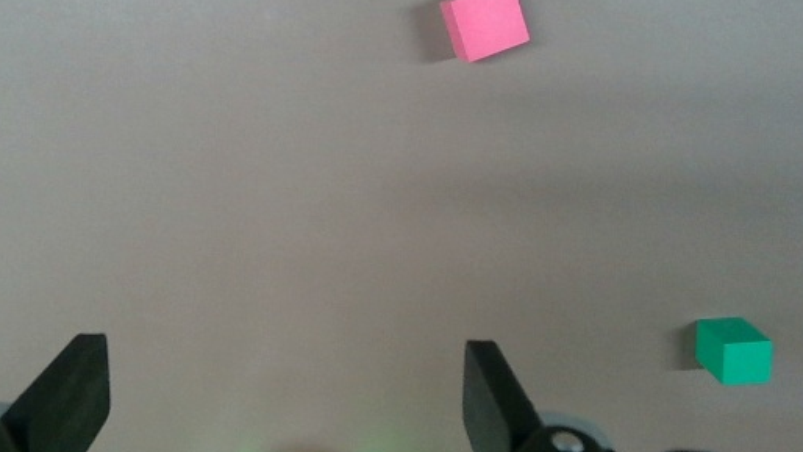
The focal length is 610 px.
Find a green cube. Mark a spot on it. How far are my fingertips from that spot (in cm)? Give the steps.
Where the fingertips would meet: at (287, 373), depth ≈ 16.4 cm
Green cube: at (731, 347), depth ≈ 63.1 cm
Ahead = object depth - fingertip depth = 63.1 - 16.4 = 46.7 cm
Right of the fingertips ≈ 43.8 cm
Down from the fingertips ≈ 15.2 cm
Straight-line distance = sqrt(ahead^2 + right^2 + down^2) = sqrt(46.7^2 + 43.8^2 + 15.2^2) = 65.8 cm
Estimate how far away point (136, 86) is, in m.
0.636
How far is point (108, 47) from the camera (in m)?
0.628
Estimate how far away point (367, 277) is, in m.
0.676
